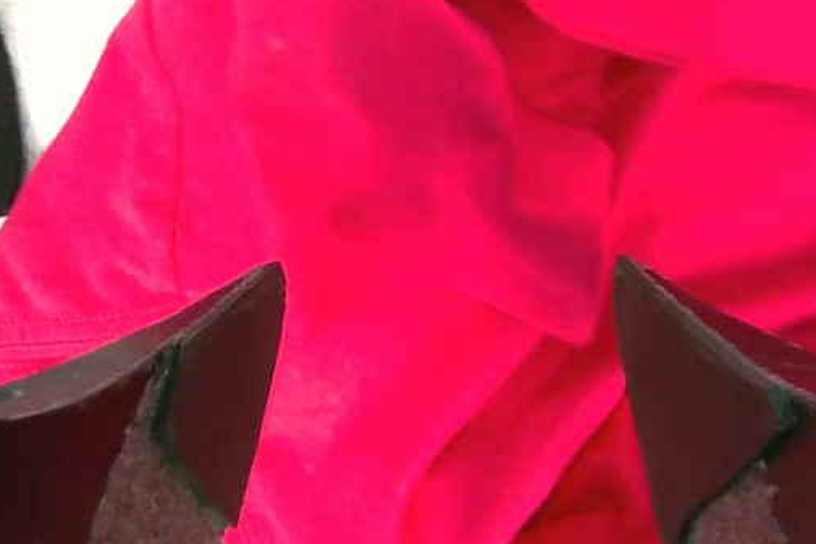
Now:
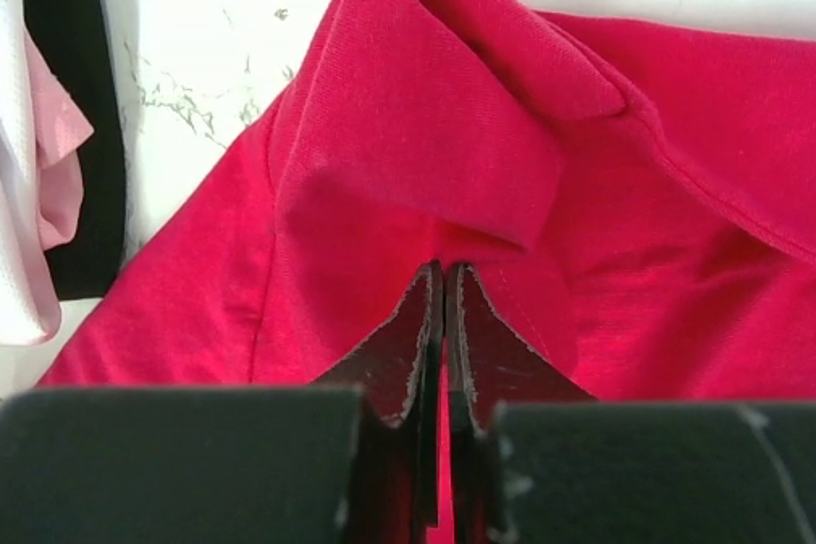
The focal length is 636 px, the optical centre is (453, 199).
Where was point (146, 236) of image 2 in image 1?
[42, 144]
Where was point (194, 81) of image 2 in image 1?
out of view
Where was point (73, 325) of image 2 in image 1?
out of view
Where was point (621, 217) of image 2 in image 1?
[508, 35]
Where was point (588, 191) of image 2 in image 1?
[471, 12]
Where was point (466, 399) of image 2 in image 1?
on the gripper
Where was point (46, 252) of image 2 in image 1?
out of view
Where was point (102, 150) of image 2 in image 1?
out of view
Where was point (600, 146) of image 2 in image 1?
out of view
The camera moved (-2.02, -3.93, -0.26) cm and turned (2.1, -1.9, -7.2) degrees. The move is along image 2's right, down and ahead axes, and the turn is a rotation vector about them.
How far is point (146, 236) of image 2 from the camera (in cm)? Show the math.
Match in image 1: (42, 144)
Lens distortion: small
Corrected for the turn = (42, 144) rotated by (-2.1, 1.9, 7.2) degrees = (81, 120)
Parallax in y = 120 − 236 = -116 px
Pixels from centre = 120 − 199 = -79 px
Depth = (focal length × move down − pixels from centre × move ahead) / parallax = (636 × (-3.93) − (-79) × (-0.26)) / (-116) = (-2499.48 − 20.54) / (-116) = -2520.02 / (-116) = 21.7 cm
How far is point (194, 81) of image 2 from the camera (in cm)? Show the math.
Match in image 1: out of view, so can't triangulate
Estimated depth ≈ 20.3 cm
